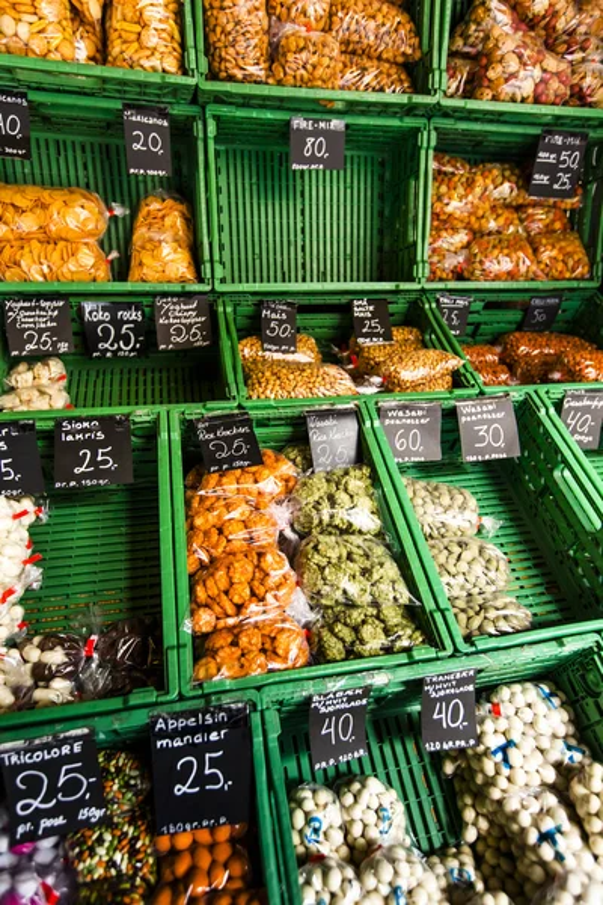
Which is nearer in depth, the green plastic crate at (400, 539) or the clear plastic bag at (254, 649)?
the clear plastic bag
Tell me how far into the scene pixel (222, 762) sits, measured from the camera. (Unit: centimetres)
83 cm
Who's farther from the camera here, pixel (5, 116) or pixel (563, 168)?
pixel (563, 168)
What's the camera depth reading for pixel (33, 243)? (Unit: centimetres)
129 cm
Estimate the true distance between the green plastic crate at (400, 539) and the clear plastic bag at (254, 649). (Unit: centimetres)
30 cm
